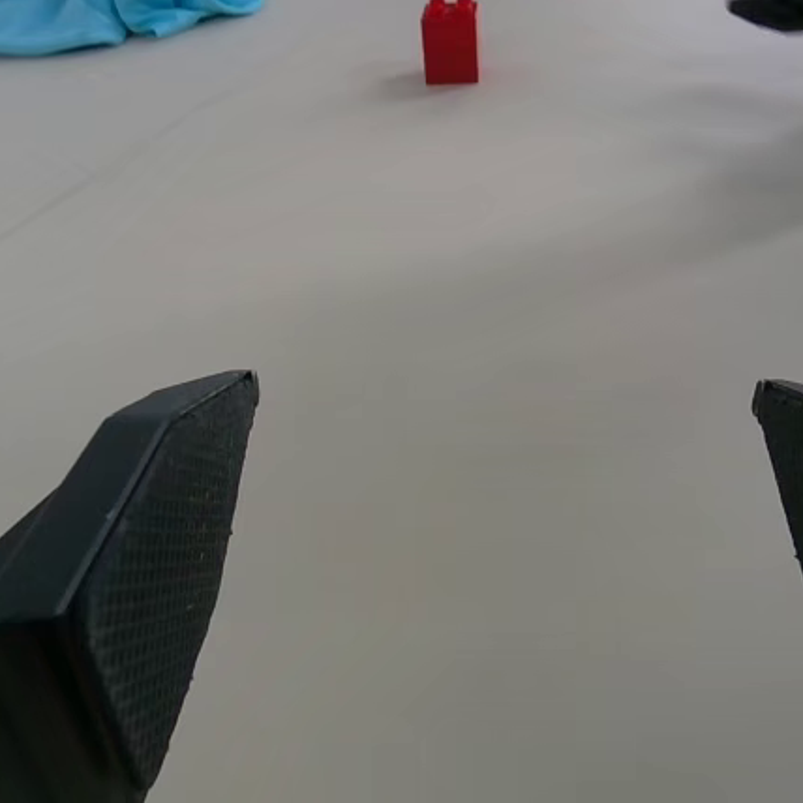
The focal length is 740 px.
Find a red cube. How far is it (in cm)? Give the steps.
Position in the image: (449, 23)
Edge pixels: (423, 40), (477, 40)
Size in the image = 477 - 423 = 54 px
Actual size ~ 3.3 cm
Distance = focal length * actual size / size in the image = 740 * 3.3 / 54 = 45.2 cm
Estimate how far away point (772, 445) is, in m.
0.10
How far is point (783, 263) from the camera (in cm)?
28.1
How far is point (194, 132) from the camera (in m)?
0.44
